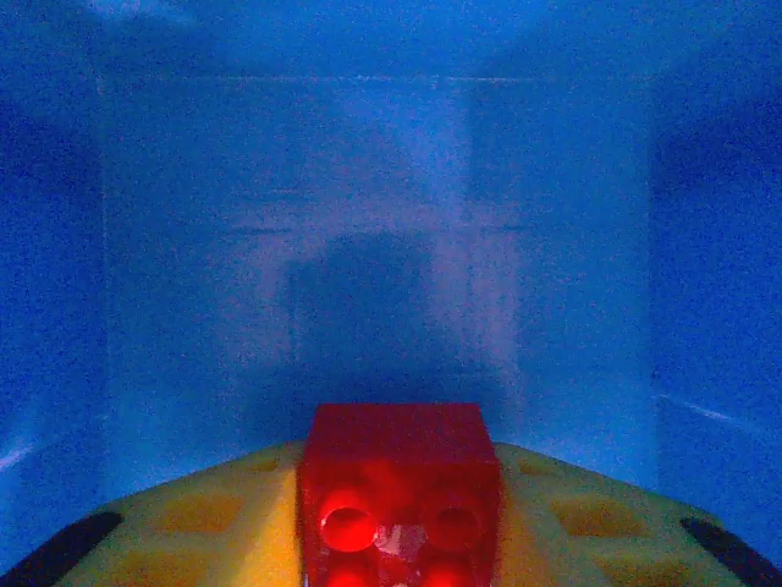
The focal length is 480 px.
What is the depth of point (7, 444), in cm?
7.8
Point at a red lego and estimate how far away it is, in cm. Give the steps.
Location: (400, 477)
Endpoints: (299, 495), (500, 495)
Size in pixels = 500 - 299 = 201 px
Physical size ≈ 3.2 cm
Depth = focal length · physical size / size in pixels = 480 · 3.2 / 201 = 7.6 cm
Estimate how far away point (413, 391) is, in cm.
10.7
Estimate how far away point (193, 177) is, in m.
0.100
